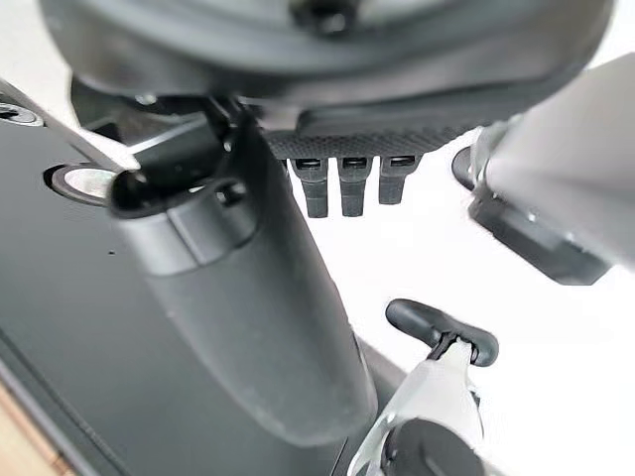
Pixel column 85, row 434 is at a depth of 302 mm.
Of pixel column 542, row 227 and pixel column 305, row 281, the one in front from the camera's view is pixel column 305, row 281.
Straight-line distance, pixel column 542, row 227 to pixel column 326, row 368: 182 mm.
